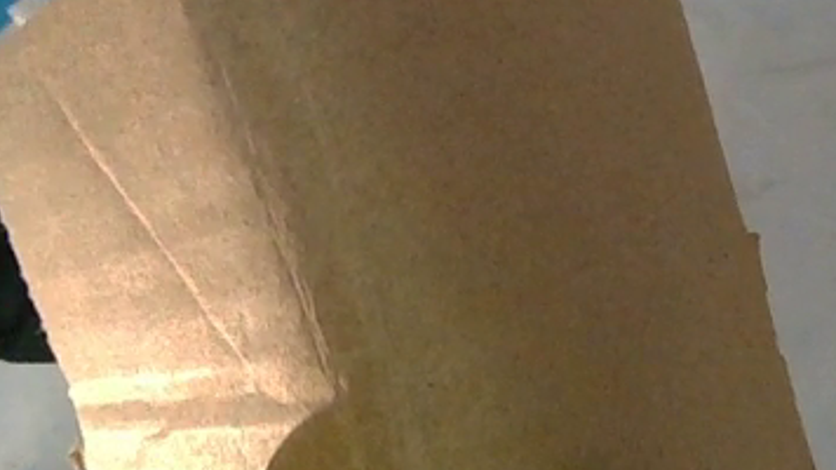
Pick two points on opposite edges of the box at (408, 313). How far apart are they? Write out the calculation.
Real size ≈ 9.0 cm
Edge pixels: (78, 415), (738, 213)
Apparent size = √((738 - 78)² + (415 - 213)²) = 690 px
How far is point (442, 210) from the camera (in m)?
0.090
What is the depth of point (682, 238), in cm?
11.5
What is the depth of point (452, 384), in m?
0.086
